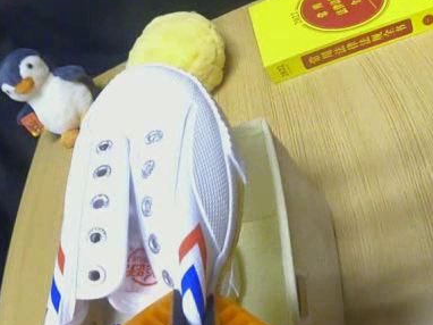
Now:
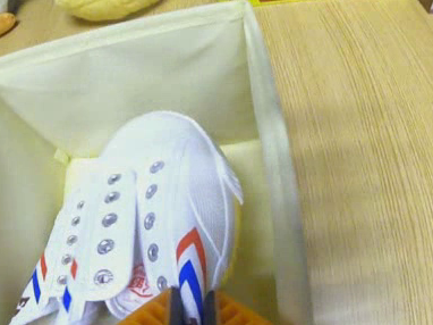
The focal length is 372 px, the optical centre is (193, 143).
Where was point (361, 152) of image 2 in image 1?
[407, 201]
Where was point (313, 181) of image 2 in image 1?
[366, 233]
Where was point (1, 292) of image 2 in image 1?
out of view
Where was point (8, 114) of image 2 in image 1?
hidden
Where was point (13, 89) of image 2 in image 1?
hidden
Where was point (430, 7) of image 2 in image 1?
out of view
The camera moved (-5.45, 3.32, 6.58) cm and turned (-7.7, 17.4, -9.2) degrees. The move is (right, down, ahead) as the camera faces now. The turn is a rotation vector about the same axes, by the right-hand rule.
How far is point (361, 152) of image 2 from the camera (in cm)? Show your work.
In image 1: (407, 201)
Lens distortion: too large to triangulate
Depth by eye ~ 30.9 cm
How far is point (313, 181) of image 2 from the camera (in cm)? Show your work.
In image 1: (366, 233)
Lens distortion: too large to triangulate
Depth by eye ~ 30.5 cm
